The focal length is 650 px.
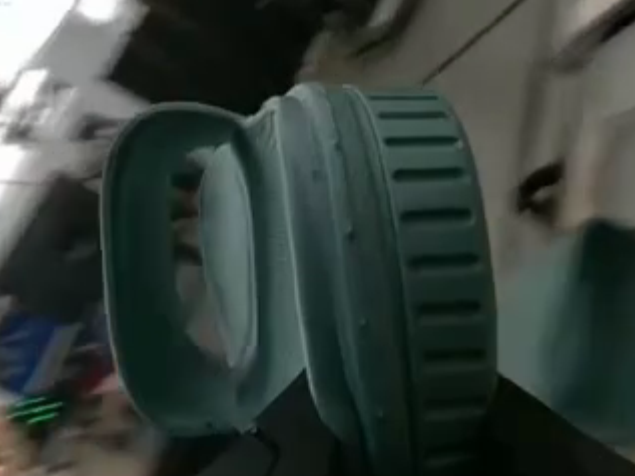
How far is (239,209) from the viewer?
0.153 metres

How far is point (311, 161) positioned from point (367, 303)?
20 mm

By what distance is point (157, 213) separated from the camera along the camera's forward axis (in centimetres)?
18.1

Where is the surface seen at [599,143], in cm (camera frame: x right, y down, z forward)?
(16.4, -5.5, 37.4)

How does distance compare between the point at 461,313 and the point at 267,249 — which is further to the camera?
the point at 267,249

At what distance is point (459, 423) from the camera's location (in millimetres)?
77

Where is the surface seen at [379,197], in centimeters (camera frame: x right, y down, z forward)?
(0.8, -0.5, 8.2)

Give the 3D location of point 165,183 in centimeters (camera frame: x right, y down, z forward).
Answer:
(-4.2, -1.5, 18.2)

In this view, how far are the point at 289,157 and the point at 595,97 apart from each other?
1.197 ft

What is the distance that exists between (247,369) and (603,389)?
204 mm

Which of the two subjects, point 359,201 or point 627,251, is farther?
point 627,251

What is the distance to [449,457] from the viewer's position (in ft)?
0.253

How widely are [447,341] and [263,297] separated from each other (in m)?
0.077

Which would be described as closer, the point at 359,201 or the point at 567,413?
the point at 359,201

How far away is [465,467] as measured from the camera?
0.076 meters

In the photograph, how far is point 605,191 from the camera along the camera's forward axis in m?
0.350

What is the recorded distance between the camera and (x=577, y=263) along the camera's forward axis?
298mm

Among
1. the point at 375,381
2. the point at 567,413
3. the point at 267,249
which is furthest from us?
the point at 567,413

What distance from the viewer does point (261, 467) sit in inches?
2.57

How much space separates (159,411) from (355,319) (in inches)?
4.58

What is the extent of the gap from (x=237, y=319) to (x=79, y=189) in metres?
3.152

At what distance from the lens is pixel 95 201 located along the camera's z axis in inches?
123.02

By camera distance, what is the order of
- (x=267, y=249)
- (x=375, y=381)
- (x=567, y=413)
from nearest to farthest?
(x=375, y=381) → (x=267, y=249) → (x=567, y=413)
